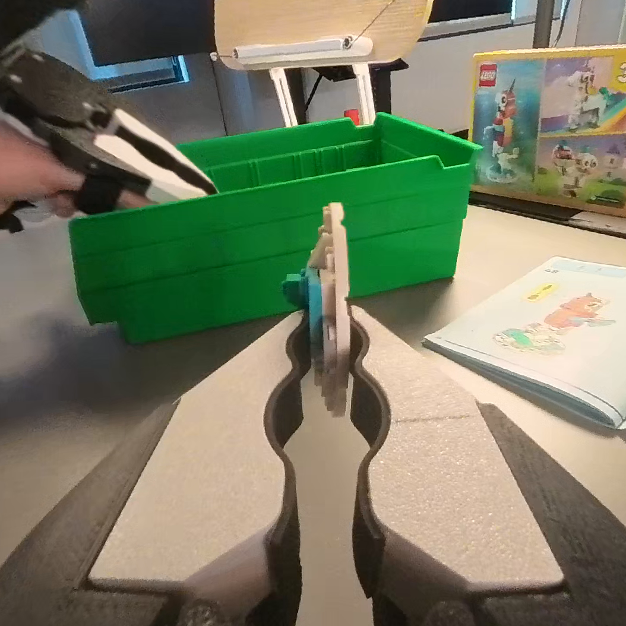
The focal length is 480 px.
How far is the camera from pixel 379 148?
530mm

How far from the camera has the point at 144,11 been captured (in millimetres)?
1395

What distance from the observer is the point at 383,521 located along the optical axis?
0.069 metres

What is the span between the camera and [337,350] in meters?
0.118

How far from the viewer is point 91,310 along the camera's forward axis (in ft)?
1.108

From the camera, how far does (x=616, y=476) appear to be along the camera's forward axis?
20.8 cm

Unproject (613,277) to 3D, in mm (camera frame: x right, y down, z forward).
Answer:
(227, -24, 355)

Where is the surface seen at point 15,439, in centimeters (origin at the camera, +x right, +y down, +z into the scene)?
(-17.7, 7.8, 28.7)

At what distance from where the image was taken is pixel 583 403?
9.47 inches

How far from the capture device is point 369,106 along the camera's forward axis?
607mm

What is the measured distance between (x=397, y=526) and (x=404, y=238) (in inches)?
12.46

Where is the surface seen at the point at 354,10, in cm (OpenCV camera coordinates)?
(4.6, -31.5, 53.8)

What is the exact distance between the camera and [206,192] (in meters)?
0.388
